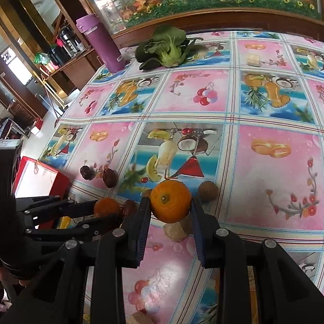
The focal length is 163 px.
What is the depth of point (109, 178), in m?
0.214
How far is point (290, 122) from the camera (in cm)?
17.8
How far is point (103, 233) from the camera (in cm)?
14.7
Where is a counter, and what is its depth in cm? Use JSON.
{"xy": [264, 108], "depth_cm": 20.3}
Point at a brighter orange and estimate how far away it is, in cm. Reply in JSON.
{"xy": [171, 201], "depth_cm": 10.8}
